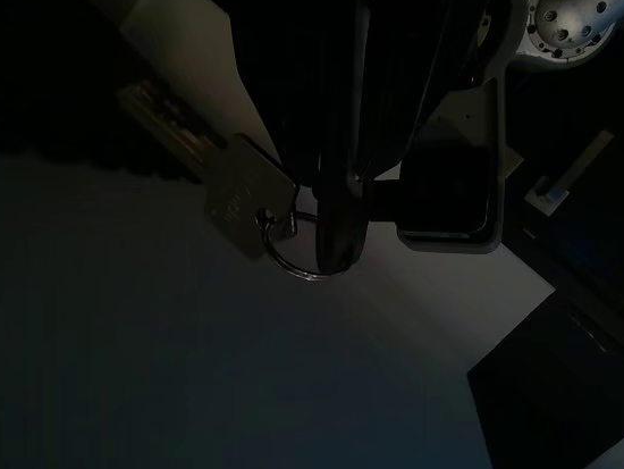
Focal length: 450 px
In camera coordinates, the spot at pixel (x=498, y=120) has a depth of 19 cm.
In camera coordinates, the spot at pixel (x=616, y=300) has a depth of 95 cm.
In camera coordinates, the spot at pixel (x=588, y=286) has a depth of 95 cm.
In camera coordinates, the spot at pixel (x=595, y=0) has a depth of 29 cm.
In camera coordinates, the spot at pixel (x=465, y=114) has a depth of 20 cm.
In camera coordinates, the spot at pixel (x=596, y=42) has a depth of 30 cm.
